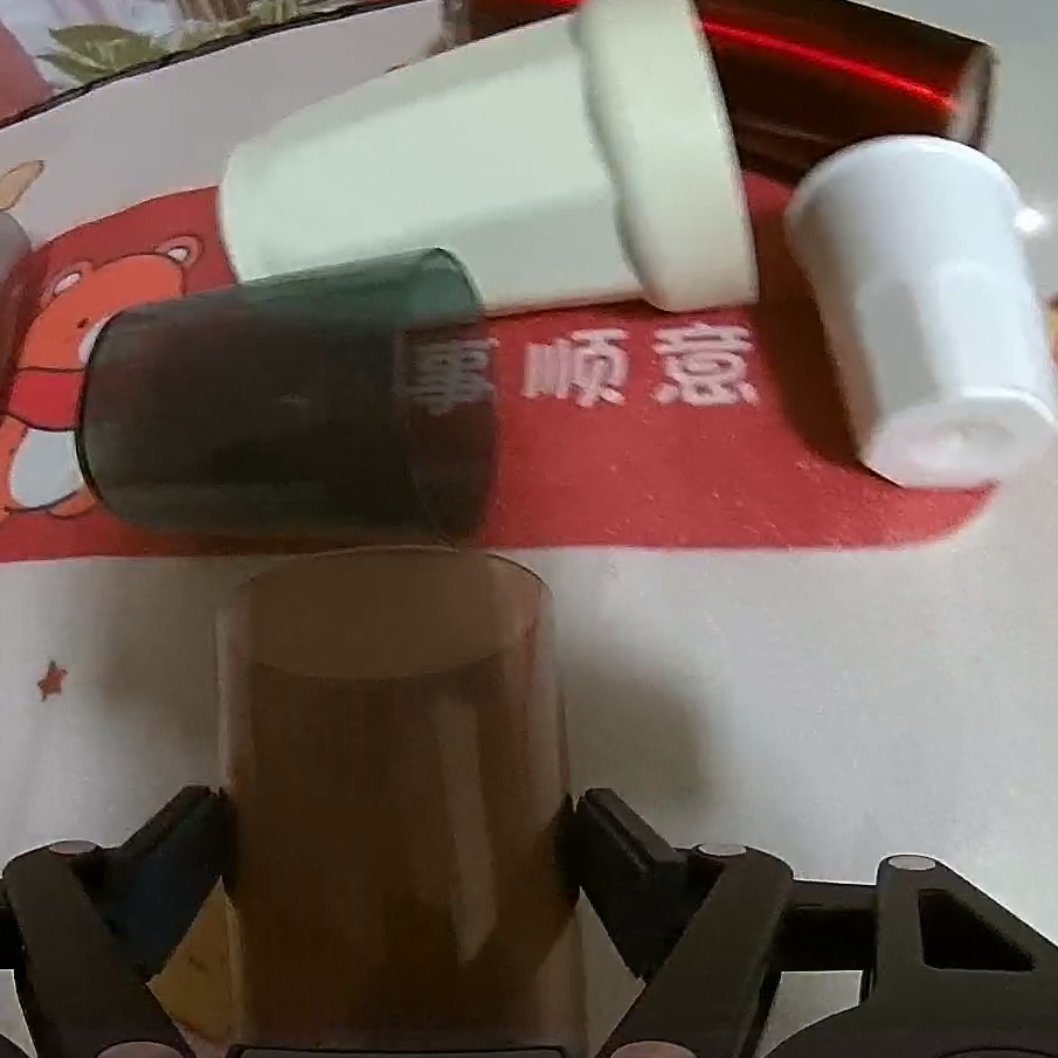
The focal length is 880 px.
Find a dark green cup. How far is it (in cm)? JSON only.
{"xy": [289, 407], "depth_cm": 19.0}
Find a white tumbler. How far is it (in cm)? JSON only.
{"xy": [488, 173], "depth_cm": 19.3}
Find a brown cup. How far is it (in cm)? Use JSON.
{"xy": [394, 781], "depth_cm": 11.1}
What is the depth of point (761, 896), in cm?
8.3
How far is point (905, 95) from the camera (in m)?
0.185
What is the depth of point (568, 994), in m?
0.116
